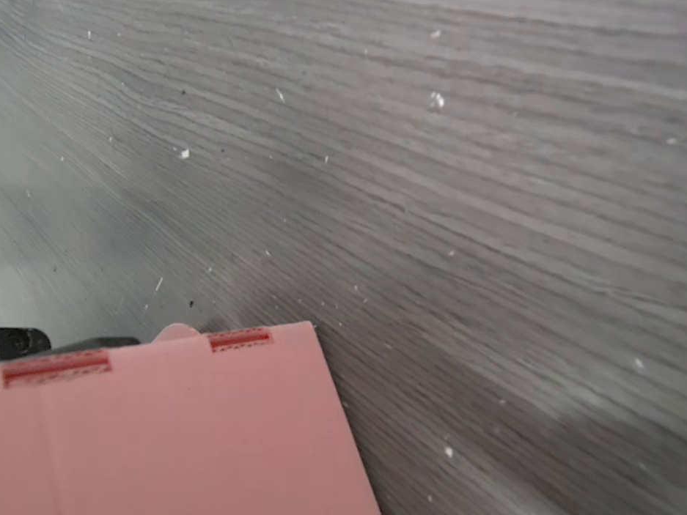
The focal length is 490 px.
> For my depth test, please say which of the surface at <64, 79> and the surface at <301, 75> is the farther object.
surface at <64, 79>
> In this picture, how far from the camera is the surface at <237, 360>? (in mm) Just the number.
131
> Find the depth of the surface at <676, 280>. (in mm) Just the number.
91
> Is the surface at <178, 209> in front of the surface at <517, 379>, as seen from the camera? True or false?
False.
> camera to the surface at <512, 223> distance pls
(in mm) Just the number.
112
